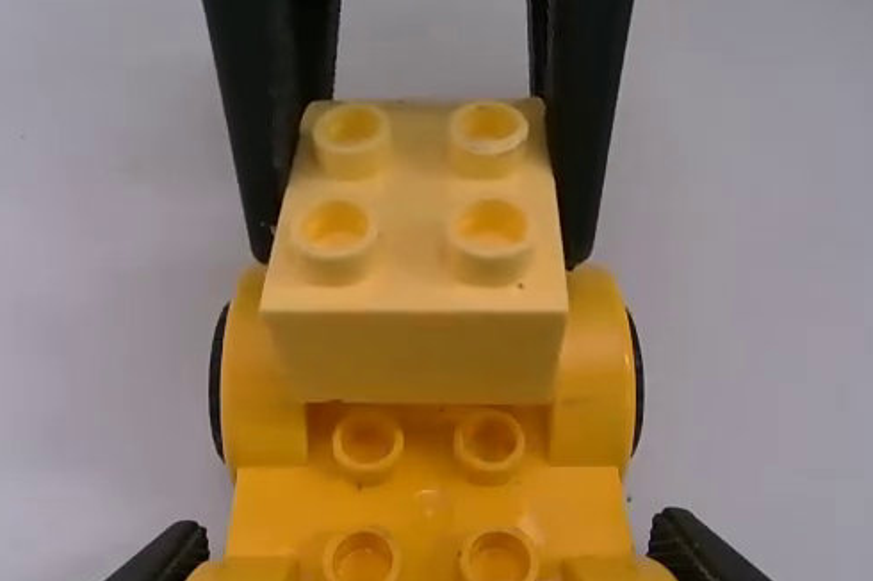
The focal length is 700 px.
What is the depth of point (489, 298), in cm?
7.1
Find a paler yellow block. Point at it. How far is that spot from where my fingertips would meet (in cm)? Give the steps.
Where the fingertips would meet: pixel (426, 556), depth ≈ 9.5 cm
Paler yellow block: pixel (419, 353), depth ≈ 7.6 cm
Forward = object depth - fingertip depth = 7.6 - 9.5 = -1.9 cm
Right of the fingertips ≈ -0.1 cm
Down from the fingertips ≈ -2.9 cm
Straight-line distance = sqrt(forward^2 + right^2 + down^2) = sqrt((-1.9)^2 + (-0.1)^2 + (-2.9)^2) = 3.5 cm
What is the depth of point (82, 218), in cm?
15.1
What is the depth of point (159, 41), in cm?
19.9
